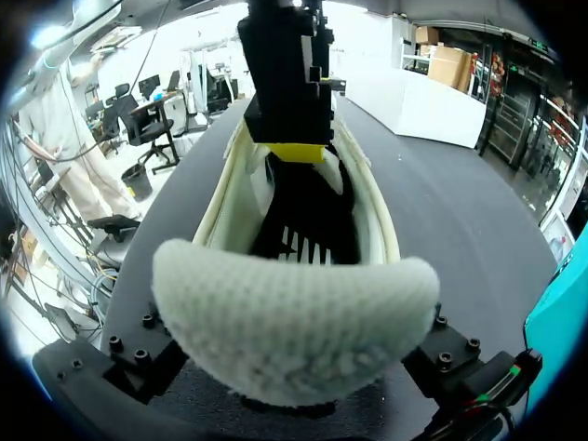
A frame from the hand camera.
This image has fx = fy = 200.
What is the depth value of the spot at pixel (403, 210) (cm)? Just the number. 18.8
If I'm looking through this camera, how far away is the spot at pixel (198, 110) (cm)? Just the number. 165.8
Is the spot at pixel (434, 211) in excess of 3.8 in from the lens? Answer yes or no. Yes.
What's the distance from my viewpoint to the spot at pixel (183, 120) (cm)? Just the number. 165.4
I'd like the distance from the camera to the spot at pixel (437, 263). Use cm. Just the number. 14.0
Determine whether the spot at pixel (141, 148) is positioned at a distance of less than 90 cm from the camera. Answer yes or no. No.
